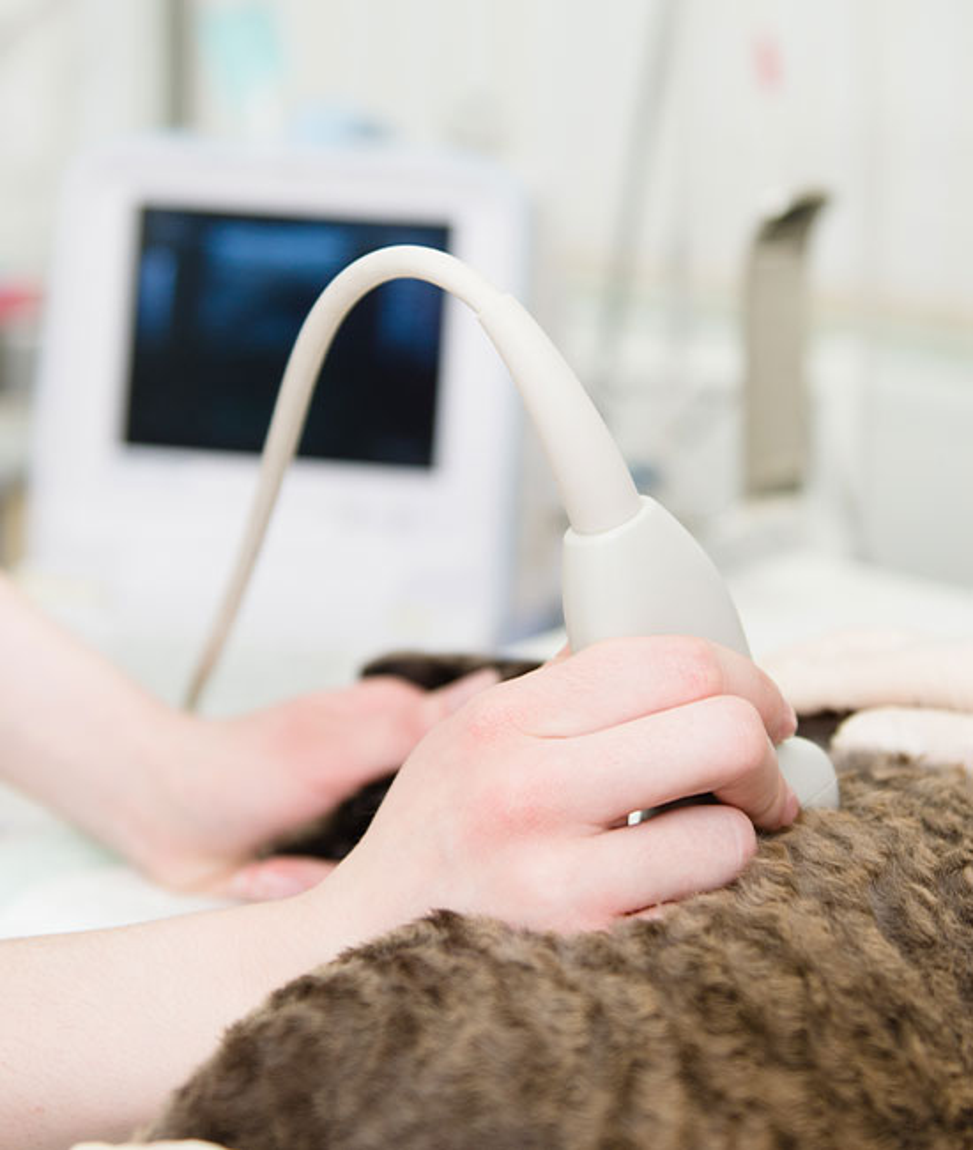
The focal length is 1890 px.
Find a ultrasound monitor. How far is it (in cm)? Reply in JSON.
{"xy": [214, 374], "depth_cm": 118.3}
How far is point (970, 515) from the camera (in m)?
1.403
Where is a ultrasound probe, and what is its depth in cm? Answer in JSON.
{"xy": [586, 473], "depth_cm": 61.1}
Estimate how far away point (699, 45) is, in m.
1.574
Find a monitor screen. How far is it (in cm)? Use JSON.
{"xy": [255, 324], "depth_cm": 117.1}
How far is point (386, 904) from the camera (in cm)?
59.9
